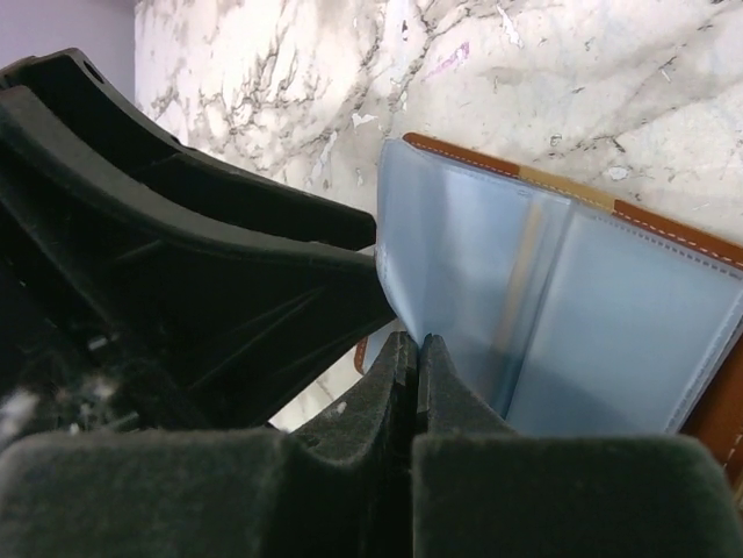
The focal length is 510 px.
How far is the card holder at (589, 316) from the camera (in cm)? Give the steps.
Actual size ≈ 9.5 cm
Edges: (377, 243), (707, 383)
Apparent size = √((707 - 377)² + (383 - 243)²) = 358 px
Depth = focal length × actual size / apparent size = 510 × 9.5 / 358 = 13.5 cm
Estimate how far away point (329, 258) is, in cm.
14.9
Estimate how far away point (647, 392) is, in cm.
11.9
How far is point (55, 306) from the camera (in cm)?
12.1
